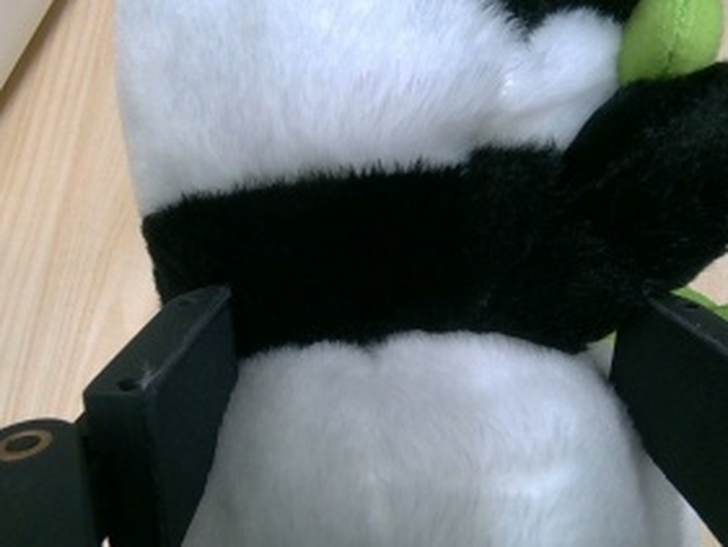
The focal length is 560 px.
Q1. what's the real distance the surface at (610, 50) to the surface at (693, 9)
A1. 0.4 in

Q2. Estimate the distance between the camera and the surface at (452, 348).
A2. 3.4 in

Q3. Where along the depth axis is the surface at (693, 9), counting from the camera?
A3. 3.0 in

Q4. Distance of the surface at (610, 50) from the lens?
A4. 3.2 in

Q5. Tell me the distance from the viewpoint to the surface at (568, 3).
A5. 3.6 in

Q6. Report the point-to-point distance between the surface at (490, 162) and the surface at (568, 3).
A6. 1.3 in

